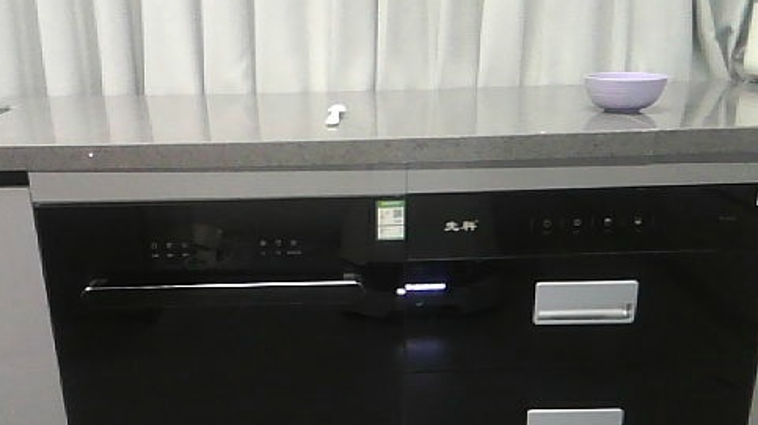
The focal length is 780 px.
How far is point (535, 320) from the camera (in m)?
1.295
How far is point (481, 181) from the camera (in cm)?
120.7
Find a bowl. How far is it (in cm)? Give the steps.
Position in the image: (617, 91)
Opposite edges: (626, 72), (626, 112)
Size in the image = 112 - 72 = 40 px
Real size ≈ 6.2 cm
Distance = focal length * real size / size in the image = 780 * 6.2 / 40 = 120.9 cm
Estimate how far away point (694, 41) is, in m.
1.742
